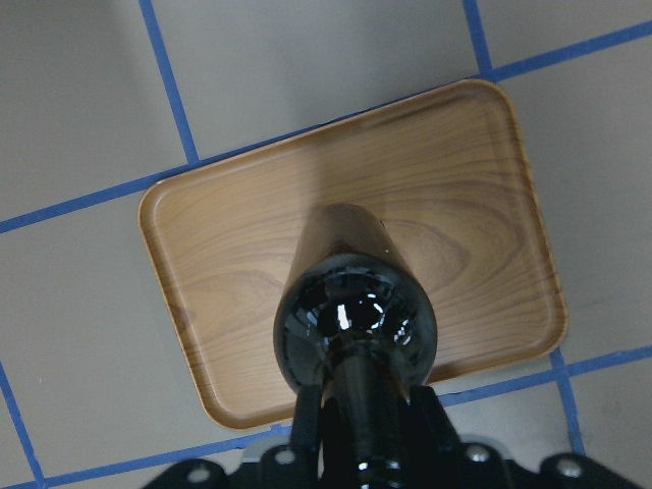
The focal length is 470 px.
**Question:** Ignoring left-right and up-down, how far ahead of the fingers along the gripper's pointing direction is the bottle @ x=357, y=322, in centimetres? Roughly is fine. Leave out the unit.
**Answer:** 3

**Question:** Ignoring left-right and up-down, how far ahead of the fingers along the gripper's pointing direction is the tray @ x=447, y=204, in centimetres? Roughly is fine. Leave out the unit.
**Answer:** 22

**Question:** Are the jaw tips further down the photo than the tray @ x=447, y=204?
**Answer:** yes

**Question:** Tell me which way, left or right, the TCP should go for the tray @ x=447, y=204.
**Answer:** right

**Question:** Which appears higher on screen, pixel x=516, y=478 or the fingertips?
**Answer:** the fingertips

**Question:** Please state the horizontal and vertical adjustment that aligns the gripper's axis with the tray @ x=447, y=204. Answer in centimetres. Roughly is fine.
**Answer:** 8 right, then 7 up

